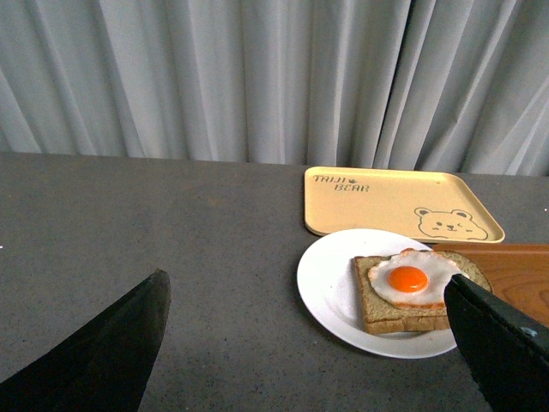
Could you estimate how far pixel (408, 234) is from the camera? 20.9 in
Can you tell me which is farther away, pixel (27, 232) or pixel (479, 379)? pixel (27, 232)
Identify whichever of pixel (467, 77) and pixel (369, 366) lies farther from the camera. pixel (467, 77)
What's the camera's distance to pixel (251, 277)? 17.6 in
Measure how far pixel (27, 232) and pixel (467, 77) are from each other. 31.4 in
